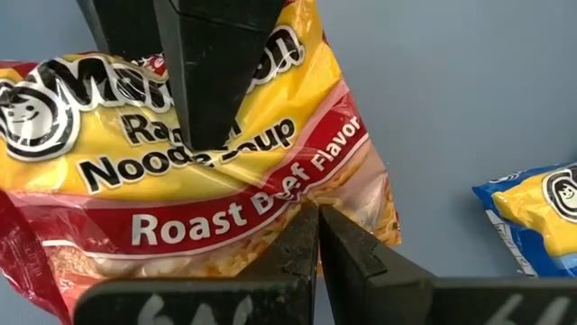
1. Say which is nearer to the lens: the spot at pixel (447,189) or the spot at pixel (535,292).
The spot at pixel (535,292)
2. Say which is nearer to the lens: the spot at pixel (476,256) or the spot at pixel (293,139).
The spot at pixel (293,139)
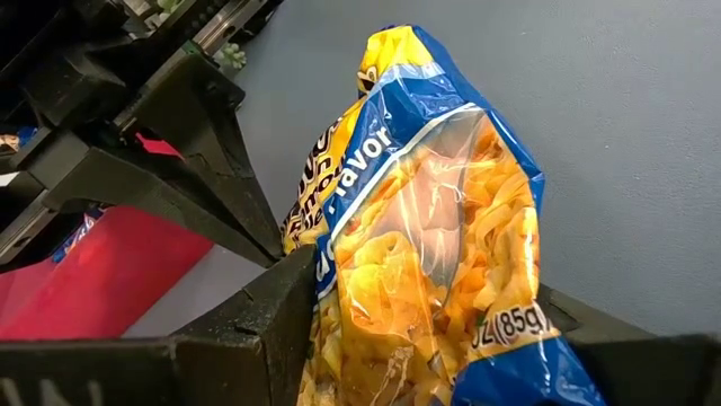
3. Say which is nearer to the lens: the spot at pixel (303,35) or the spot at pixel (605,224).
The spot at pixel (605,224)
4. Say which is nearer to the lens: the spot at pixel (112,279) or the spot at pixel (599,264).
The spot at pixel (599,264)
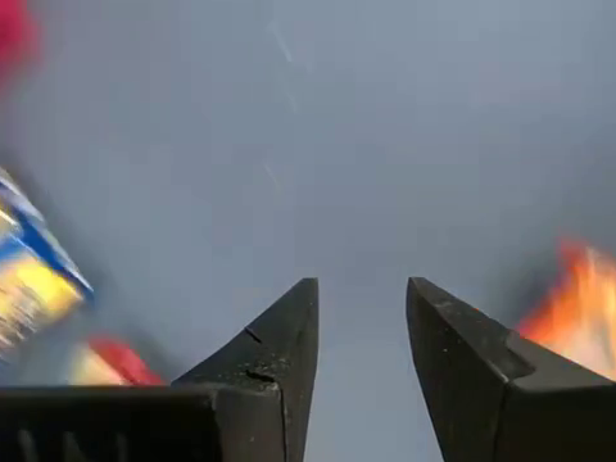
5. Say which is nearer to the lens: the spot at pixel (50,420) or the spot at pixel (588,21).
The spot at pixel (50,420)
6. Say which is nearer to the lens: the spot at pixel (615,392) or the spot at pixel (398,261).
The spot at pixel (615,392)
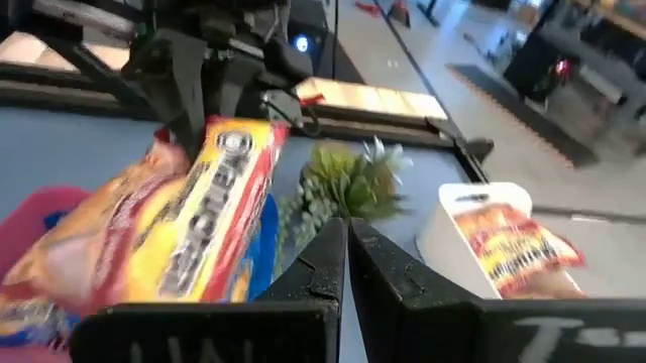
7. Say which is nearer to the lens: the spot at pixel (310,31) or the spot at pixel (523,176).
The spot at pixel (310,31)
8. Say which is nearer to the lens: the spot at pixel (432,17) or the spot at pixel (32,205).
The spot at pixel (32,205)
